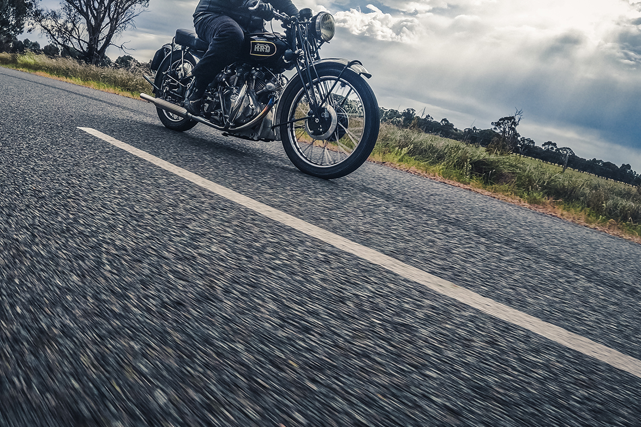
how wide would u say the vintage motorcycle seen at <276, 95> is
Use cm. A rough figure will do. Approx. 81 cm
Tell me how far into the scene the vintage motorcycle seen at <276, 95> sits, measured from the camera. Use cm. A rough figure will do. Approx. 340 cm
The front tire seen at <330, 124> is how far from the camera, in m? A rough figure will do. Approx. 3.14 m
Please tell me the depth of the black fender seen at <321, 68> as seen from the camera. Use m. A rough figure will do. Approx. 3.24 m
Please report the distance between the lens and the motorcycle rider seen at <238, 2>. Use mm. Approx. 3451 mm
